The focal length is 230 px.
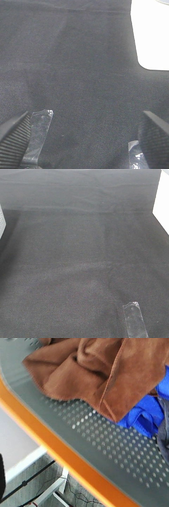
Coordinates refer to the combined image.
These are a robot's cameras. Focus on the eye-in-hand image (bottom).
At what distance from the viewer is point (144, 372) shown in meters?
0.30

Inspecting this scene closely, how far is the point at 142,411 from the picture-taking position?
0.37 meters

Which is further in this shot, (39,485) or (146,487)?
(39,485)

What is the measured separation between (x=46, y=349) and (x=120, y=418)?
15.9cm

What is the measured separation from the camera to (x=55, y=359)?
36.6 centimetres

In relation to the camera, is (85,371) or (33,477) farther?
(33,477)

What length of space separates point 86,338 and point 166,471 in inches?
8.66

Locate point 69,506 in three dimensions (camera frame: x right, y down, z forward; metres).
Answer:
(-0.166, 0.915, 2.665)

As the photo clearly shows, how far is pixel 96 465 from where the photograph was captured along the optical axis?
0.33m

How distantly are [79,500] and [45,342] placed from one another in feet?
7.79

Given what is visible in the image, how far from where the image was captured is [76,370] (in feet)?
1.10

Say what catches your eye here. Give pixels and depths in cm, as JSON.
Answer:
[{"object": "brown towel", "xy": [136, 355], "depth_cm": 28.7}, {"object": "basket", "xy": [103, 445], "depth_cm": 35.3}]

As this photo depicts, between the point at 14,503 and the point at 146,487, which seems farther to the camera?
the point at 14,503

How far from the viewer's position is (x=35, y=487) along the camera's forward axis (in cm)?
301.7

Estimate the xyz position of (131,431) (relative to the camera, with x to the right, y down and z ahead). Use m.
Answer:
(0.077, 0.014, 0.384)

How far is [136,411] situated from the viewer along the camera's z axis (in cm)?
37.6

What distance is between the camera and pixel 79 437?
0.35 meters

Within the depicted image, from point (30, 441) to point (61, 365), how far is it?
6.00 inches
